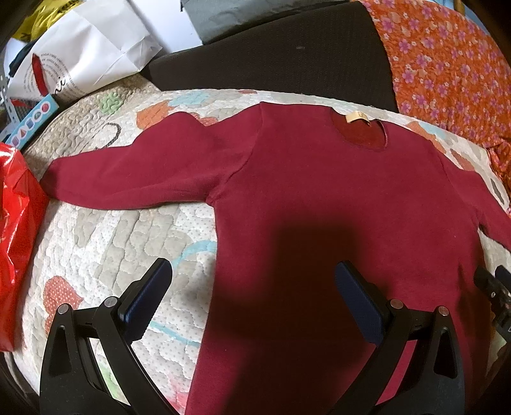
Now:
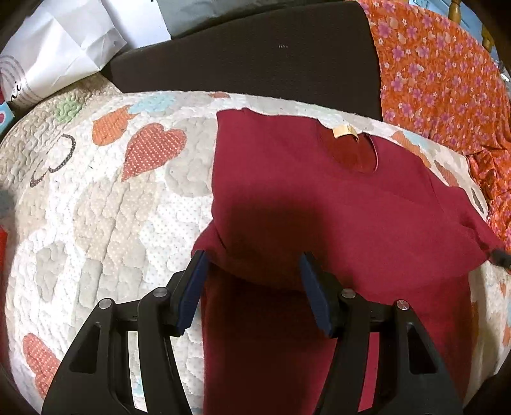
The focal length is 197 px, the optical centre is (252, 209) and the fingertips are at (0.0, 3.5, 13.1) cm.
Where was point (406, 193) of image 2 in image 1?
[417, 171]
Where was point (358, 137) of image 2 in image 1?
[370, 122]
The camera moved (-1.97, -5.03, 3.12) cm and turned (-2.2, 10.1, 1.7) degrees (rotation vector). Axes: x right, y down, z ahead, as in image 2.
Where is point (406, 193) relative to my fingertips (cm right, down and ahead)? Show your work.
In image 1: (417, 171)
Lens distortion: too large to triangulate
Estimated depth: about 20.7 cm
Right of the camera: about 20.8 cm
Down from the camera: about -2.1 cm
From the fingertips = (right, down, depth) - fingertips = (20.8, -2.1, 20.7) - (0.0, 3.5, 13.1) = (20.8, -5.6, 7.6) cm
Between the fingers? no
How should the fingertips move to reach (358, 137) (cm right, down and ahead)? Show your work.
In image 1: (370, 122)
Lens distortion: too large to triangulate
Estimated depth: about 25.8 cm
Right of the camera: about 16.3 cm
Down from the camera: about -11.0 cm
From the fingertips = (right, down, depth) - fingertips = (16.3, -11.0, 25.8) - (0.0, 3.5, 13.1) = (16.3, -14.5, 12.7) cm
Between the fingers? no
